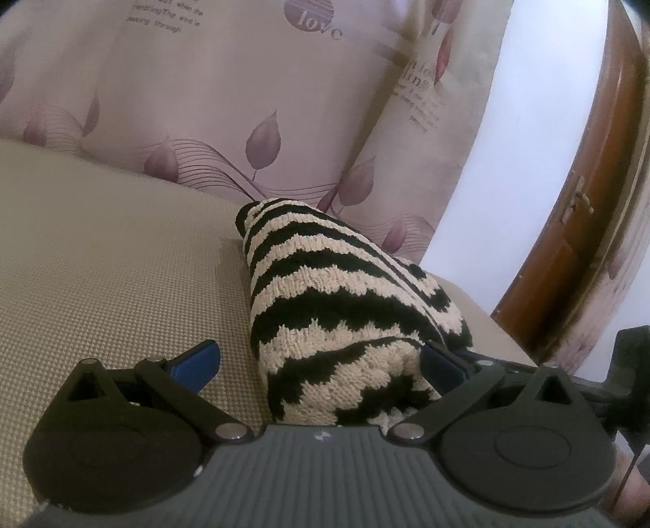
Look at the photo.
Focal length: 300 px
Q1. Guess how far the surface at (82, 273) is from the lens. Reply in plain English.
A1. The surface at (82, 273) sits about 15.0 cm away.

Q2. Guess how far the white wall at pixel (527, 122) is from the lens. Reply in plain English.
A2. The white wall at pixel (527, 122) sits about 52.2 cm away.

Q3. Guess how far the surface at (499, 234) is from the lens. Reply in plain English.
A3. The surface at (499, 234) sits about 66.3 cm away.

